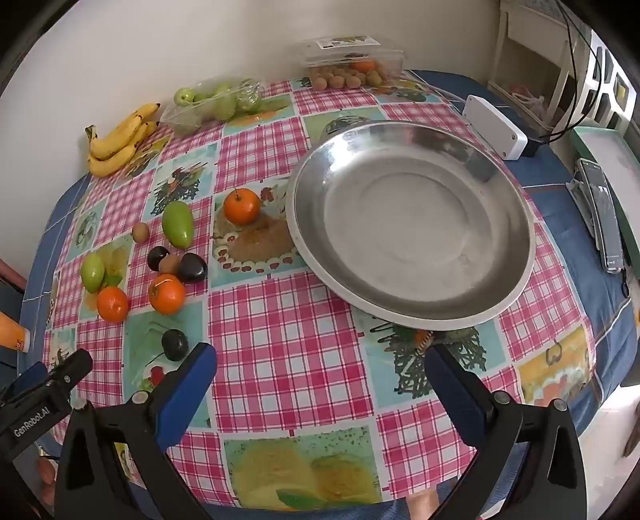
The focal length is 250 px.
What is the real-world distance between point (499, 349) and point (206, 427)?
24.3 cm

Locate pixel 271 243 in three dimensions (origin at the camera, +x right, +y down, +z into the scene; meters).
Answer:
(-0.043, -0.029, 0.217)

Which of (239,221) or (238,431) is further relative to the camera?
(239,221)

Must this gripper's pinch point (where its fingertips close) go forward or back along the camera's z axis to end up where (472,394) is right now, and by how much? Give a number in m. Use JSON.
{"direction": "back", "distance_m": 0.069}

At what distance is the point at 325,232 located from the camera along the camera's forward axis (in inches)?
8.23

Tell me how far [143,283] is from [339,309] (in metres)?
0.211

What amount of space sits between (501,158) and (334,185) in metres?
0.242

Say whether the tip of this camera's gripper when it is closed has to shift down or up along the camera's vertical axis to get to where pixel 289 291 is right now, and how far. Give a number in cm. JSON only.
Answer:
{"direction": "up", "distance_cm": 2.3}

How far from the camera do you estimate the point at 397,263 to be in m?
0.194

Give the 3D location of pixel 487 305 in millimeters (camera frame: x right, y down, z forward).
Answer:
(121, 21, 145)

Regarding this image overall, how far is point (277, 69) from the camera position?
1.173 feet

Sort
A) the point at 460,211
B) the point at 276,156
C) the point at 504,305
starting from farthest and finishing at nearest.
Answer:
1. the point at 276,156
2. the point at 460,211
3. the point at 504,305

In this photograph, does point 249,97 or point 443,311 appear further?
point 249,97

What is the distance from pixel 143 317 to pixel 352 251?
0.714 feet

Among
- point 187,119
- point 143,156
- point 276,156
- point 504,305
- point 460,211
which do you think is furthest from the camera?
point 143,156

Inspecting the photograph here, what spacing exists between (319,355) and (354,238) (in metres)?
0.102

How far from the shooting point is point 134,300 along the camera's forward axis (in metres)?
0.213

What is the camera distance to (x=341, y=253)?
202mm

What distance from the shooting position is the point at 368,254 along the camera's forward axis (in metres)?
0.201

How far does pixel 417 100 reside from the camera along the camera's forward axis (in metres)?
0.296

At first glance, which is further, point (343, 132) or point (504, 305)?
point (343, 132)

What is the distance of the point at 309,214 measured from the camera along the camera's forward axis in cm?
20.7

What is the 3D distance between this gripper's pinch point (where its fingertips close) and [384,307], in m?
0.054

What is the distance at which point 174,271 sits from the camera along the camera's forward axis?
0.663 ft

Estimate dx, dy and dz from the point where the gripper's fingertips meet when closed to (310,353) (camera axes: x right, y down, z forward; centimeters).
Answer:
(-0.7, 2.0, 4.4)

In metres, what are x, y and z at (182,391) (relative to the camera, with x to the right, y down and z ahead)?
(-0.048, 0.041, 0.070)

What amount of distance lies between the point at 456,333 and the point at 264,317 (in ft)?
0.498
